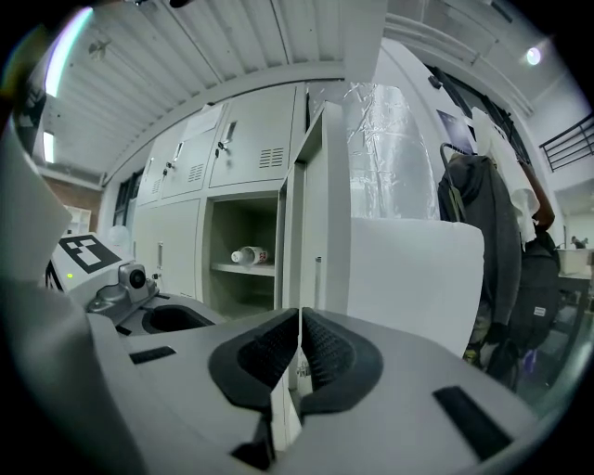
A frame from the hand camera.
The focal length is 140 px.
Q: Now find how far the shelf located at (x=244, y=270) is from the spot at pixel (x=337, y=242). Answer in inches. No need to be exact. Write numbers in words.
A: fifteen inches
Q: Of the spot at pixel (x=307, y=121) and the spot at pixel (x=302, y=168), which one is farther from the camera?
A: the spot at pixel (x=307, y=121)
Q: If you measured straight from the spot at pixel (x=307, y=121) to the spot at pixel (x=292, y=188) with a ruler, what would you get? Answer in inches. No need to be exact. Write numbers in words.
A: fourteen inches
Q: Let me know the depth of the shelf located at (x=244, y=270). Answer in inches. No need to be exact. Write numbers in words.
A: sixteen inches
Q: From the camera's point of view, is the spot at pixel (x=275, y=132) or the spot at pixel (x=414, y=301) farther away?
A: the spot at pixel (x=275, y=132)
Q: depth of the spot at pixel (x=337, y=242)
Answer in inches. No need to be exact. Write numbers in words.
A: four inches
Q: From the camera, how far is the spot at pixel (x=387, y=203)? Answer in inches. No need to be exact. Write numbers in words.
A: fifteen inches
